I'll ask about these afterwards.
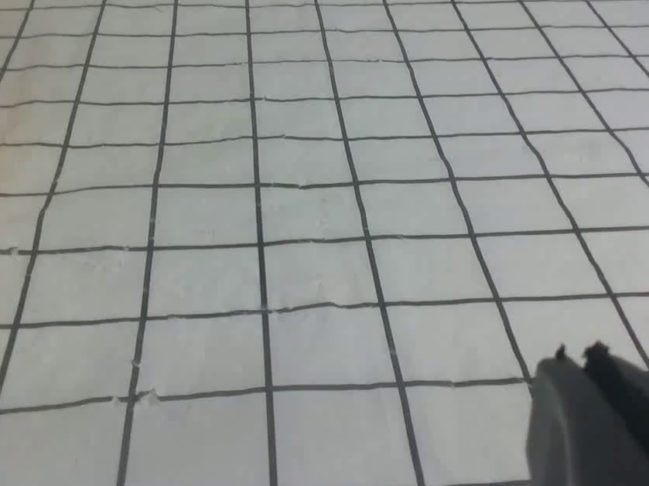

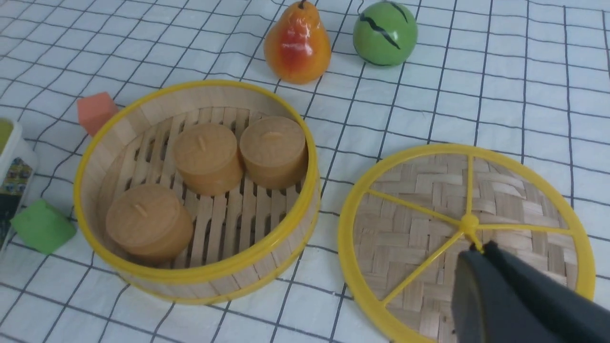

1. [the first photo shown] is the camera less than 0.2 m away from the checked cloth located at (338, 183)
no
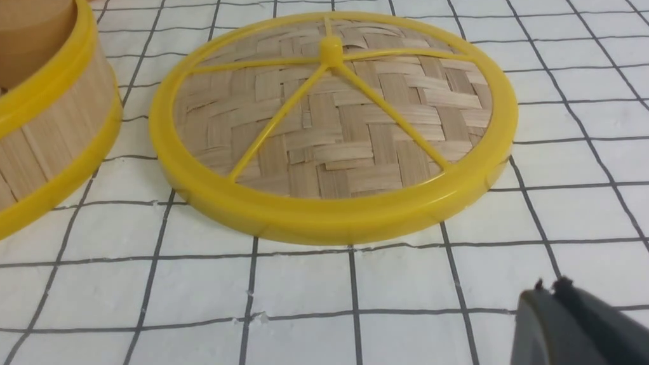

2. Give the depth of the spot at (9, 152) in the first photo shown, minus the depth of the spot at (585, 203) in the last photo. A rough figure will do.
0.05 m
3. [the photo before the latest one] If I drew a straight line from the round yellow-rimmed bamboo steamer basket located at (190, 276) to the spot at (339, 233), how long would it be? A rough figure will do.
about 0.14 m
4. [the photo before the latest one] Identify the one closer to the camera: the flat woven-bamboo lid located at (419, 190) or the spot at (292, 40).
the flat woven-bamboo lid located at (419, 190)
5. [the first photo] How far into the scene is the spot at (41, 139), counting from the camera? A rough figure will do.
about 0.36 m
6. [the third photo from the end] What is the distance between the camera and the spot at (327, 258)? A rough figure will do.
about 0.31 m
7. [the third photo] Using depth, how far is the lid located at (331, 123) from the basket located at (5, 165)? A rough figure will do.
about 0.17 m
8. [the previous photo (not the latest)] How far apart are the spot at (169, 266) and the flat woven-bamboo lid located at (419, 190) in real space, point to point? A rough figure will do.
about 0.24 m
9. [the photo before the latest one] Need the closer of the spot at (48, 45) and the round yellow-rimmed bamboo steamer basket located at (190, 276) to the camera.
the round yellow-rimmed bamboo steamer basket located at (190, 276)
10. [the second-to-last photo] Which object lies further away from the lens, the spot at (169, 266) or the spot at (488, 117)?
the spot at (488, 117)
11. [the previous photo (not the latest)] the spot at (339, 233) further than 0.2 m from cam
yes
